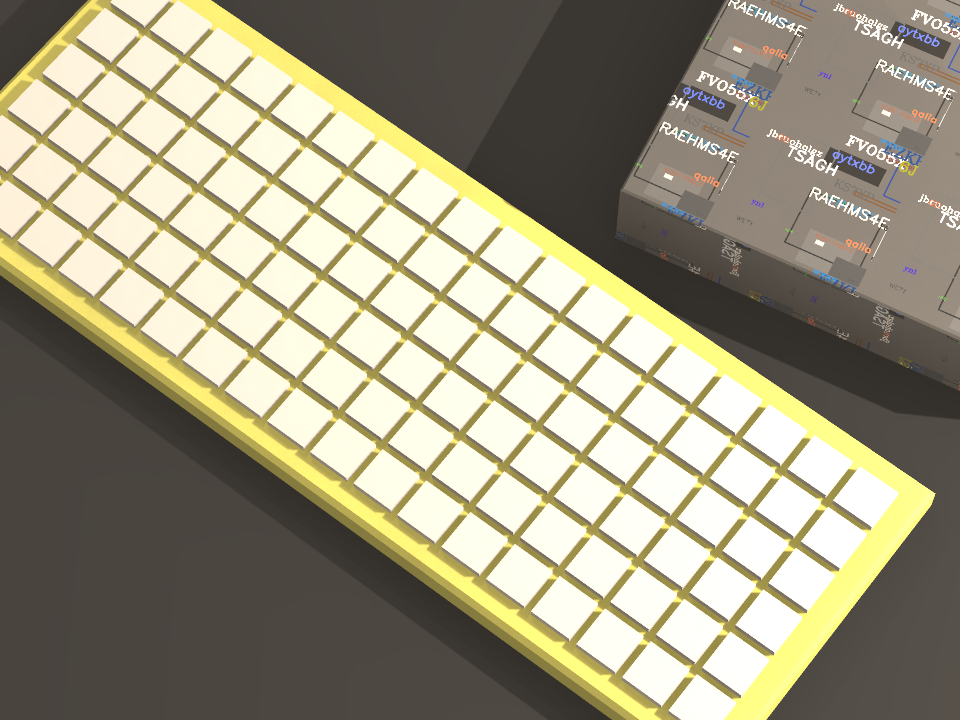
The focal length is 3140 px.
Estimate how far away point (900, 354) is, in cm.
110.2
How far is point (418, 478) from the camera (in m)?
1.073
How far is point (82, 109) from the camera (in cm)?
113.5
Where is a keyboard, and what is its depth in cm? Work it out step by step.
Position in the image: (436, 366)
Edges: (322, 508), (523, 213)
Span in pixels = √((523 - 322)² + (508 - 213)²) = 357 px
True span ≈ 13.2 cm
Depth = focal length × true span / span in pixels = 3140 × 13.2 / 357 = 116.1 cm
